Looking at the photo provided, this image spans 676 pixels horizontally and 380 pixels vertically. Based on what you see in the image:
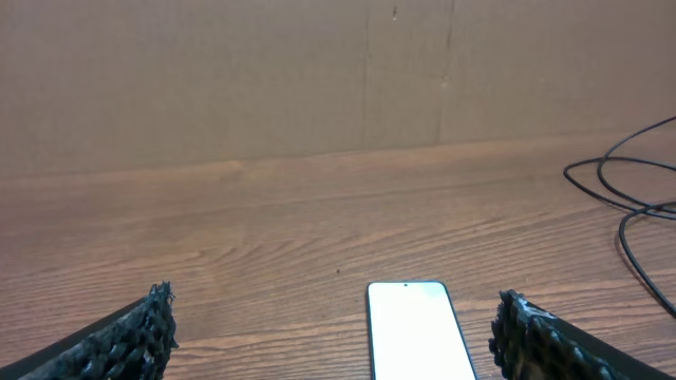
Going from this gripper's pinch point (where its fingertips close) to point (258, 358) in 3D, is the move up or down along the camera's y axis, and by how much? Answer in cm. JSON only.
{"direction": "down", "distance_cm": 10.0}

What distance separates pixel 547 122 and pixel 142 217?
74.1 cm

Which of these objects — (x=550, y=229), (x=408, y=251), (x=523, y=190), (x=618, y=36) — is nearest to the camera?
(x=408, y=251)

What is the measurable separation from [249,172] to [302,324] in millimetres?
325

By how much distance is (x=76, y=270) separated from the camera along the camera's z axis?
0.365 metres

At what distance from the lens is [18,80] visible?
504 mm

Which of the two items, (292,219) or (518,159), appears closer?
(292,219)

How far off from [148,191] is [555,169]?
64.5 centimetres

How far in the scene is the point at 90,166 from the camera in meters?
0.574

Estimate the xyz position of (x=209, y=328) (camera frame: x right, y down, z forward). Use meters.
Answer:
(-0.113, 0.120, 0.298)

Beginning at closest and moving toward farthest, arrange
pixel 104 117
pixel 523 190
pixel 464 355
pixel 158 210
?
pixel 464 355, pixel 158 210, pixel 523 190, pixel 104 117

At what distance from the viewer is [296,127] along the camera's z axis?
0.605m

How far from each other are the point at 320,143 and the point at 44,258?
0.418 m

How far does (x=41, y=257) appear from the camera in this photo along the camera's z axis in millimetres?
387

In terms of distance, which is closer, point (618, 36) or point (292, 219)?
point (292, 219)

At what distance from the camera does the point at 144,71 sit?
20.72 inches

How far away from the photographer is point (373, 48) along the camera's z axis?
0.568 m

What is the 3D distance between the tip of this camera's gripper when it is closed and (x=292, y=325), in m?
0.224

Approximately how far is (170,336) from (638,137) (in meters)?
0.874

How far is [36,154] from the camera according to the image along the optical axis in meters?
0.553

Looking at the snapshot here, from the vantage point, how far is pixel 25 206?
19.17 inches

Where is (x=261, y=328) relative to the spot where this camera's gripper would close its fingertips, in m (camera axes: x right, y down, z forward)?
(-0.066, 0.086, 0.201)

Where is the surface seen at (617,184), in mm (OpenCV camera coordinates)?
(419, -10, 511)

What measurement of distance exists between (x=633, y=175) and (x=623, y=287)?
11.85 inches

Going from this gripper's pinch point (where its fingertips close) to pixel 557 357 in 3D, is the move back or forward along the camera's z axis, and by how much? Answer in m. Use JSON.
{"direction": "back", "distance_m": 0.023}

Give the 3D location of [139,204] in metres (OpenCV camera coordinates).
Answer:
(-0.282, 0.019, 0.484)
